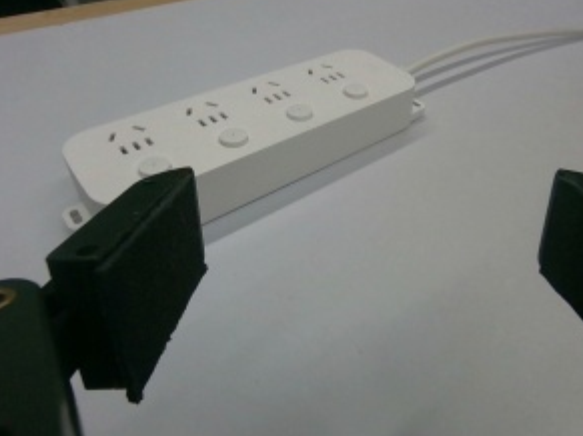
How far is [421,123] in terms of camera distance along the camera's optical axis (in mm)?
294

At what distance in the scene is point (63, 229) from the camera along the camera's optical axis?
23.1 cm

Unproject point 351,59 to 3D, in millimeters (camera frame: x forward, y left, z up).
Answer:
(294, -42, 109)

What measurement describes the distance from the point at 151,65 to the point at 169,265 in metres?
0.313

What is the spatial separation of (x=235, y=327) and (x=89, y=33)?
1.117 ft

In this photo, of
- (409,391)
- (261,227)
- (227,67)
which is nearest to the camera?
(409,391)

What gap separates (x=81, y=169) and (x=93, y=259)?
16.0cm

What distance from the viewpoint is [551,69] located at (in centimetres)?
35.2

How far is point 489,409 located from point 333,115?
0.165m

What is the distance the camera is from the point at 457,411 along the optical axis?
0.155 meters

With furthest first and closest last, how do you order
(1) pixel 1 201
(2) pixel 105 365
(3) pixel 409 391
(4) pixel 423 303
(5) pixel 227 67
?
(5) pixel 227 67
(1) pixel 1 201
(4) pixel 423 303
(3) pixel 409 391
(2) pixel 105 365

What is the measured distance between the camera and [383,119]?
26.5 cm

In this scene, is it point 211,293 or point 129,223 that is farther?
point 211,293

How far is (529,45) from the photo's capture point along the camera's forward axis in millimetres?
387

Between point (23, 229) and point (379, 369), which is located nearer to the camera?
point (379, 369)

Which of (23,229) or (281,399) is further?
(23,229)

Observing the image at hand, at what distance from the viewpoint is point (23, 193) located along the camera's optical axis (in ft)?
0.826

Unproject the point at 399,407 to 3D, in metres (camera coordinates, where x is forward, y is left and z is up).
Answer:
(0.158, -0.040, -0.070)

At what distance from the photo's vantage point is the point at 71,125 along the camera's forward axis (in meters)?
0.299

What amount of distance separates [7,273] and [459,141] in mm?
260

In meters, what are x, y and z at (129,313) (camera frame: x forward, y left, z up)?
(0.077, 0.027, -0.016)

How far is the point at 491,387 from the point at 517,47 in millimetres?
347

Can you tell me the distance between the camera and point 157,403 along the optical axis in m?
0.165
